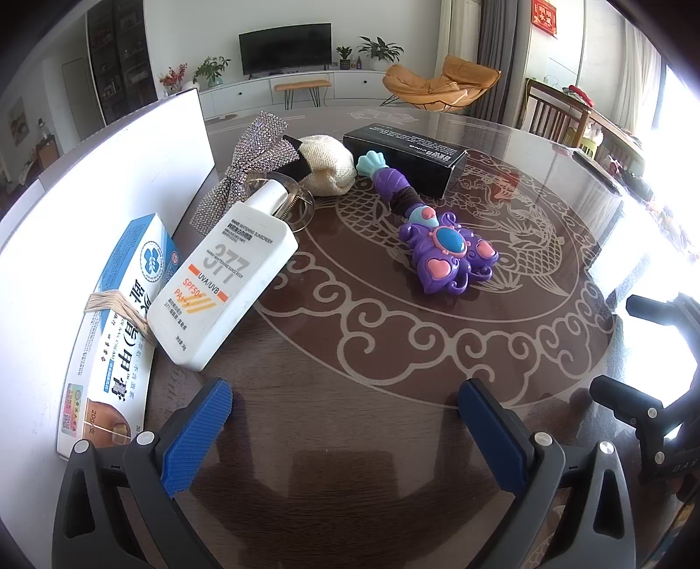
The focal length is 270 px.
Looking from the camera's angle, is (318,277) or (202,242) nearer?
(202,242)

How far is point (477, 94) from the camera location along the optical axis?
1.390 metres

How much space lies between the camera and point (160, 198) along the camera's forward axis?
0.158m

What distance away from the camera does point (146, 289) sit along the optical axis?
11.7 centimetres

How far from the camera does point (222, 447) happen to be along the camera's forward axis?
96 millimetres

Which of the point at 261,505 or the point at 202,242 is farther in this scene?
the point at 202,242

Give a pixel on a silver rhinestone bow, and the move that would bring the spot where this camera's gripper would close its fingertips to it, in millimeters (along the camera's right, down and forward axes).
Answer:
(247, 167), offset (-53, -112, 1)

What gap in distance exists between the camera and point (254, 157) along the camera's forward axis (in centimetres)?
13.2

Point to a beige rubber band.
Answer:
(120, 304)

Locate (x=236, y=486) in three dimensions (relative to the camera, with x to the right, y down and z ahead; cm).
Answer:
(-4.4, 7.6, 8.6)

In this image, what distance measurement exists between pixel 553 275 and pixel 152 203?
0.974 ft

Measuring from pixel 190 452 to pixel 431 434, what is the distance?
93 mm

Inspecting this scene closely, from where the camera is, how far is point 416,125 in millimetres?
332

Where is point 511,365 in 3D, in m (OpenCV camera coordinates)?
(0.087, 0.032, 0.116)

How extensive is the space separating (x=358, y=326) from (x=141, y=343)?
113 millimetres

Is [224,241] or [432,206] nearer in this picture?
[224,241]

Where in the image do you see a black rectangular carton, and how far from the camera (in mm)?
(403, 158), 189 mm

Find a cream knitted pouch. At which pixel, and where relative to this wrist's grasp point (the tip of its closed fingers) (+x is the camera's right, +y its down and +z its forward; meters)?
(328, 166), offset (-0.009, -0.128, 0.037)

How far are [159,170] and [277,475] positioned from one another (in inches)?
8.36

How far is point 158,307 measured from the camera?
113 mm

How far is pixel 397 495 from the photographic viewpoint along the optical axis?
85 mm
